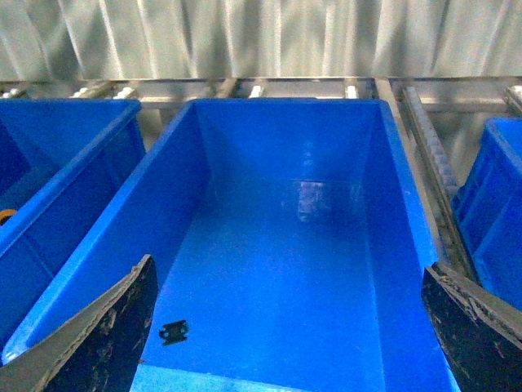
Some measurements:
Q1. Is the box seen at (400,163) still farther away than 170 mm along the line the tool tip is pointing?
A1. Yes.

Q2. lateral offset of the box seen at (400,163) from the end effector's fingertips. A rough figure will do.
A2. Centering the tool tip on the box seen at (400,163) calls for a sideways translation of 0.18 m right.

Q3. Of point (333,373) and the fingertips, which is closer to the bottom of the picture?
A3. Point (333,373) is nearer the bottom of the picture than the fingertips.

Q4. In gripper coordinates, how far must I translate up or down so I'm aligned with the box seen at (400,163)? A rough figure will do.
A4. The TCP, moving up or down in gripper coordinates to center on the box seen at (400,163), needs to go 0.11 m down.

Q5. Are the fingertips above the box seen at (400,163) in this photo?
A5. No.

